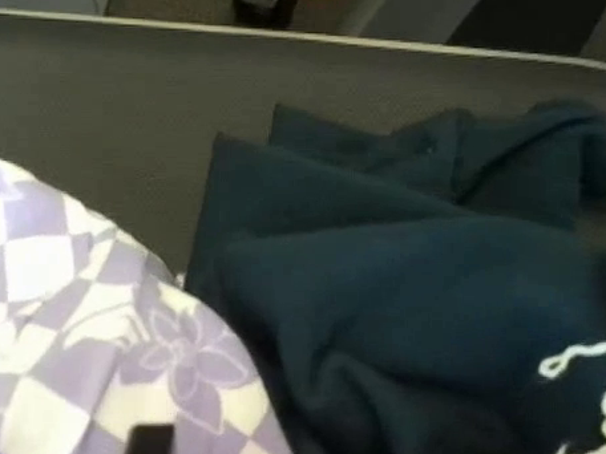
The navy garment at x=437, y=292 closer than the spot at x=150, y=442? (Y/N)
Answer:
N
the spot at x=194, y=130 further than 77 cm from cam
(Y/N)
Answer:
N
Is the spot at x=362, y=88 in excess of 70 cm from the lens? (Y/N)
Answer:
N
